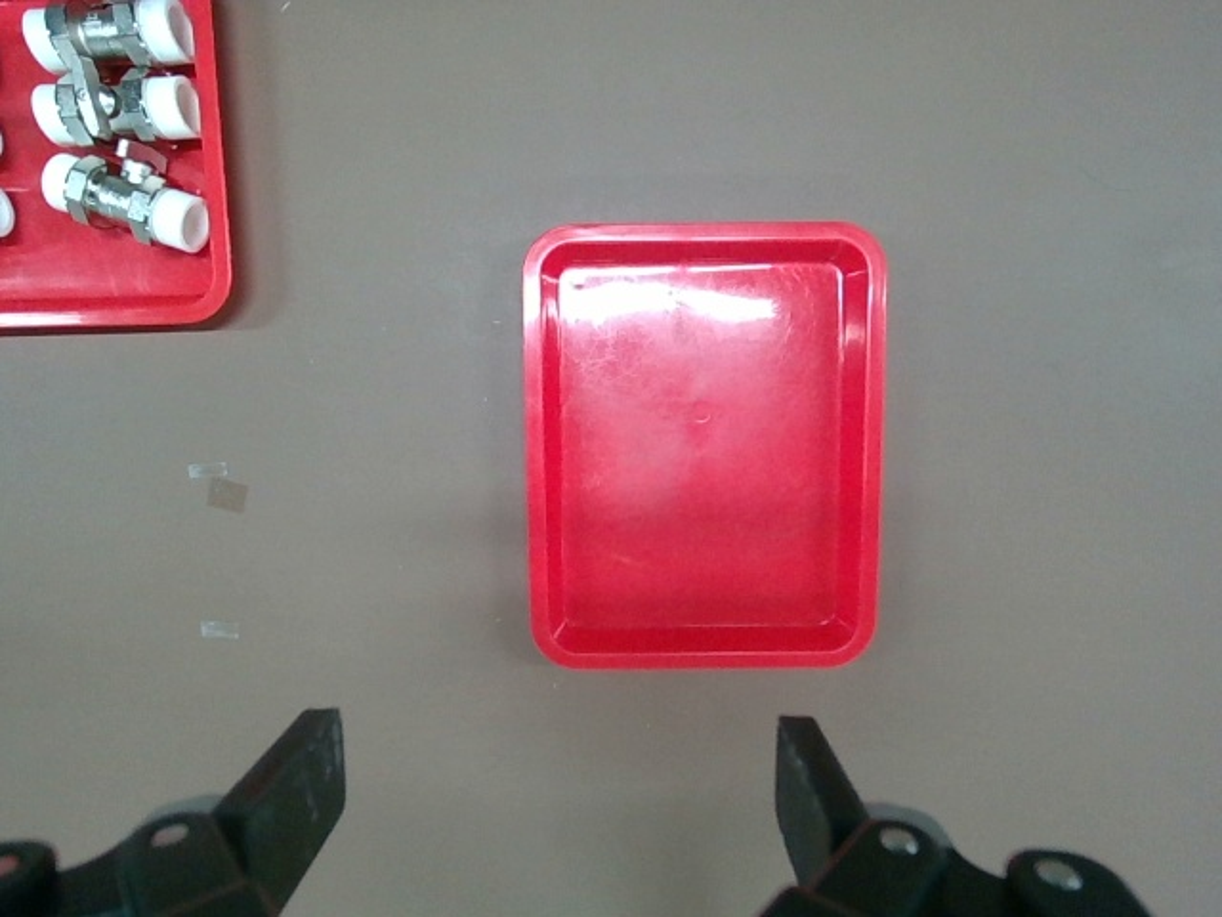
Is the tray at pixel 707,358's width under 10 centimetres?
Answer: Nope
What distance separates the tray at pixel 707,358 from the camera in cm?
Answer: 56.6 centimetres
